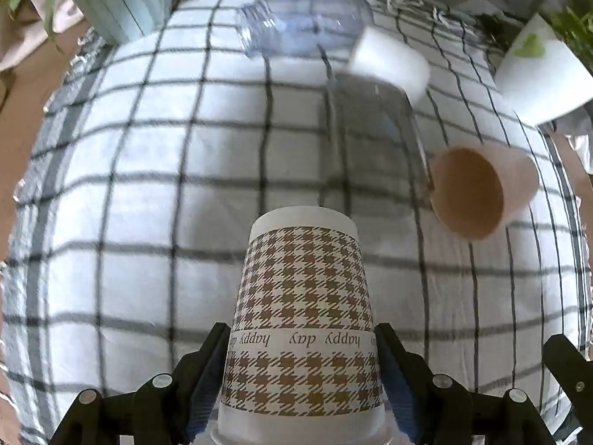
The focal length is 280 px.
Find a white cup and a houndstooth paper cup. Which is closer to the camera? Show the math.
White cup: pixel (389, 61), depth ≈ 16.2 cm
Houndstooth paper cup: pixel (302, 335), depth ≈ 8.1 cm
Comparison: 8.1 < 16.2
Closer to the camera: houndstooth paper cup
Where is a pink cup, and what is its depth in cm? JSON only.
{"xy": [481, 190], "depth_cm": 16.9}
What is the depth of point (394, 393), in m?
0.080
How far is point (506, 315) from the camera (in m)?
0.202
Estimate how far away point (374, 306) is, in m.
0.184
